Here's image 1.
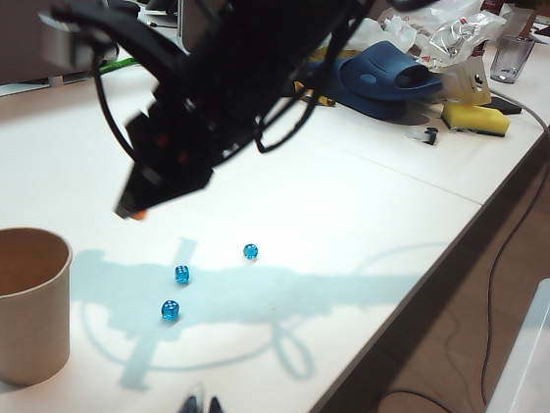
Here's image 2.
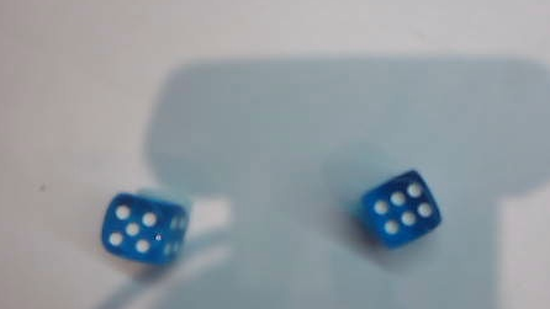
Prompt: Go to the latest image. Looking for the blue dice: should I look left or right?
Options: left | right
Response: right

